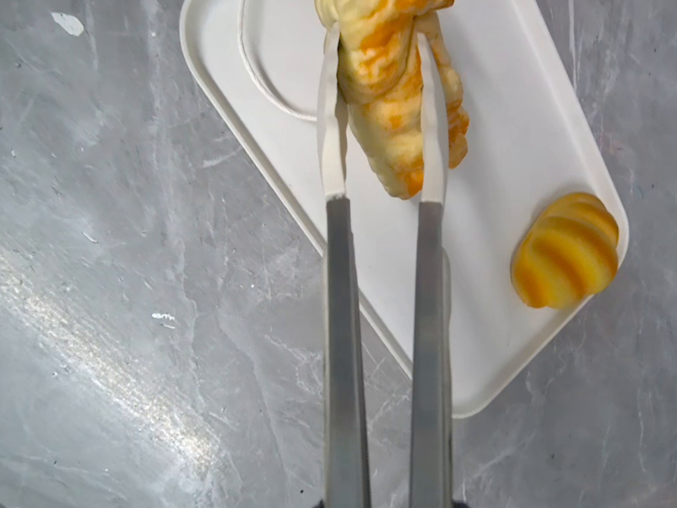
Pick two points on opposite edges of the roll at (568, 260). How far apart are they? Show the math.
True size ≈ 6.6 cm
Opposite edges: (541, 213), (588, 296)
Apparent size = √((588 − 541)² + (296 − 213)²) = 95 px
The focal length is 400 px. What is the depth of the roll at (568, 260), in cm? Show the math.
Depth = focal length × true size / apparent size = 400 × 6.6 / 95 = 27.8 cm
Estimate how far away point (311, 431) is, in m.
0.270
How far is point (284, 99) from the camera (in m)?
0.237
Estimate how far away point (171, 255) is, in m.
0.229
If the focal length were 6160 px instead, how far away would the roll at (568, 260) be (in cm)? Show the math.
Depth = focal length × true size / apparent size = 6160 × 6.6 / 95 = 428.0 cm
